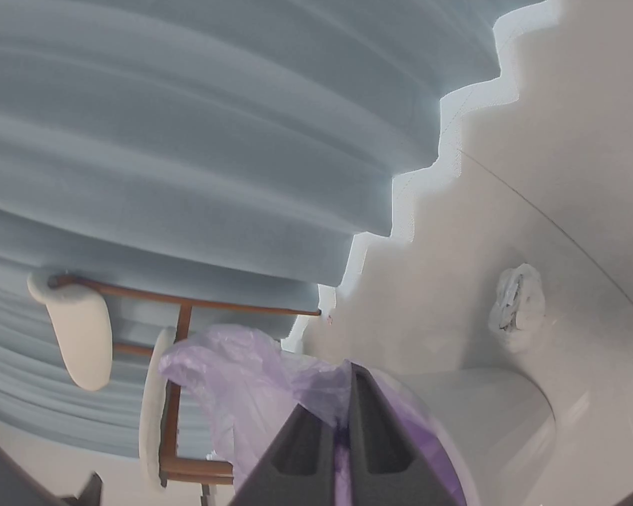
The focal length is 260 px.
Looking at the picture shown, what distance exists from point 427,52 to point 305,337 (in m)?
0.84

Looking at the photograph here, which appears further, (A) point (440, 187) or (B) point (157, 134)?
(A) point (440, 187)

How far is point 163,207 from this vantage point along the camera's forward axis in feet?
1.54

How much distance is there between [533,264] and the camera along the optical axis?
0.27 meters

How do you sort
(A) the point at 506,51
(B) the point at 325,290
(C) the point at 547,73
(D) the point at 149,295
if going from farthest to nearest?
(B) the point at 325,290 > (D) the point at 149,295 > (A) the point at 506,51 > (C) the point at 547,73

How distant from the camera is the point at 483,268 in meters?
0.34

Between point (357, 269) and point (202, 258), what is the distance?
365mm

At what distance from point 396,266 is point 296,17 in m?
0.48

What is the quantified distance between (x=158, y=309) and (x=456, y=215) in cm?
78.0

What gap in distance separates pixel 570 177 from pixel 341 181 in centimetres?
36.5

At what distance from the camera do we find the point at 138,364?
29.71 inches

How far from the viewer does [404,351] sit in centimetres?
45.6

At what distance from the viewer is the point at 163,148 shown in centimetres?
33.7

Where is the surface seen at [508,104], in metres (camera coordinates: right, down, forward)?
(0.308, -0.243, 0.310)

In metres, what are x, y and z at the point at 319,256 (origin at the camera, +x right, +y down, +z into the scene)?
(0.007, 0.008, 0.627)

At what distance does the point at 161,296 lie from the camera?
57.1cm

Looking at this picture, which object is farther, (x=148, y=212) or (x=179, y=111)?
(x=148, y=212)

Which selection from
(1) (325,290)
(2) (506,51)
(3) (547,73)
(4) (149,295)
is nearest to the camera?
(3) (547,73)

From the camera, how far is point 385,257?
55.5cm

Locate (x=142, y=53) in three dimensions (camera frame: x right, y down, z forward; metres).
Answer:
(-0.256, -0.275, 0.268)

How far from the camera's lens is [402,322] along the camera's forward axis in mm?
474

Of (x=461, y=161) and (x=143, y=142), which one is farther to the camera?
(x=461, y=161)

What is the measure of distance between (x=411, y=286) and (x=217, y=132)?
43.3cm
